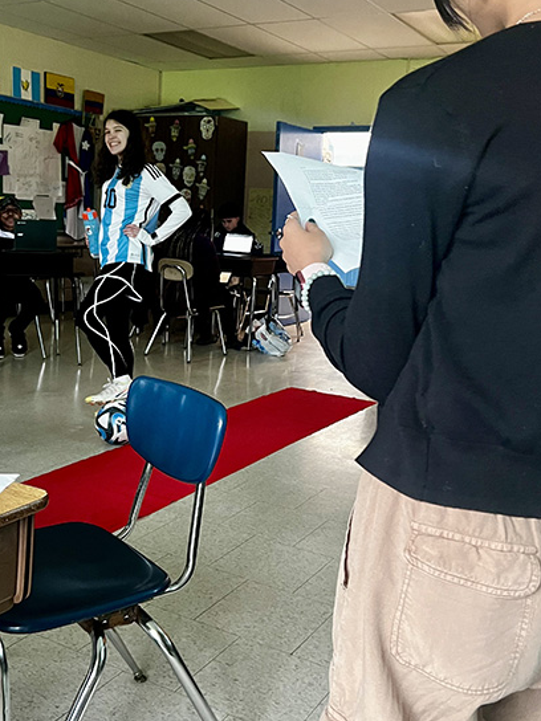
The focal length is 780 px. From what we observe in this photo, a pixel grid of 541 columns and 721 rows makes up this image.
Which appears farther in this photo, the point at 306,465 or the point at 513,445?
the point at 306,465

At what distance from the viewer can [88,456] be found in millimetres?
3766

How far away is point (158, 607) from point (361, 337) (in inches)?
75.0

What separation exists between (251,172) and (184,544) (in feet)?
23.8

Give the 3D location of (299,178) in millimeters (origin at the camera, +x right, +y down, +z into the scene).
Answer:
(36, -231, 971)

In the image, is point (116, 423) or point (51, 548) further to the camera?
point (116, 423)

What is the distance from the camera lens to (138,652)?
220cm

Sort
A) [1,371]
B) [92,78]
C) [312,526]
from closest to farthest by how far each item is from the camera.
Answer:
[312,526], [1,371], [92,78]

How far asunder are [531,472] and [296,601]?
193 cm

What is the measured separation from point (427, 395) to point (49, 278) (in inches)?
236

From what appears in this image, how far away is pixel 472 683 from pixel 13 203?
310 inches

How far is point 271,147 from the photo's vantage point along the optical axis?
9.27 meters

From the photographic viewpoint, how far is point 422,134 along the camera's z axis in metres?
0.68

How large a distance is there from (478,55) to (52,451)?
11.3ft

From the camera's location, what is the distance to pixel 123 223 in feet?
13.9

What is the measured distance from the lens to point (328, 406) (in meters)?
5.18

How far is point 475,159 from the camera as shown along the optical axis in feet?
2.21

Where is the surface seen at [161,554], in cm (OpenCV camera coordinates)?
(-39, 68, 276)

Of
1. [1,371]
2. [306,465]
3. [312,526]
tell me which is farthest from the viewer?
[1,371]

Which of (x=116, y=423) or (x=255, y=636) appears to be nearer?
(x=255, y=636)

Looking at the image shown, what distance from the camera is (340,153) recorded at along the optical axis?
9320 mm

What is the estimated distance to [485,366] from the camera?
28.1 inches

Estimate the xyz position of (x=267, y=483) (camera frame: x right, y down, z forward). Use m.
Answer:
(-0.02, 0.56, 3.62)
